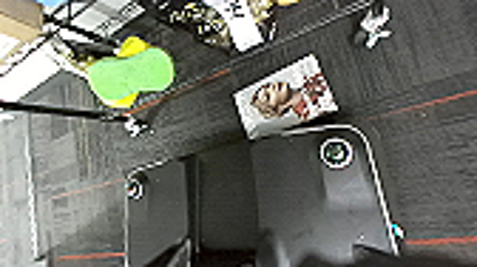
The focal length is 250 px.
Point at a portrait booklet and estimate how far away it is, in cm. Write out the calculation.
Pixel: (288, 97)
Opposite edges: (243, 118), (326, 81)
Size in the image = √((326 - 243)² + (118 - 81)²) = 91 px
True size ≈ 26.9 cm
Distance from the camera = focal length · true size / size in the image = 250 · 26.9 / 91 = 73.9 cm
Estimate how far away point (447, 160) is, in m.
0.599
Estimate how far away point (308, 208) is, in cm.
46.3
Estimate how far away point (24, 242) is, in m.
1.509
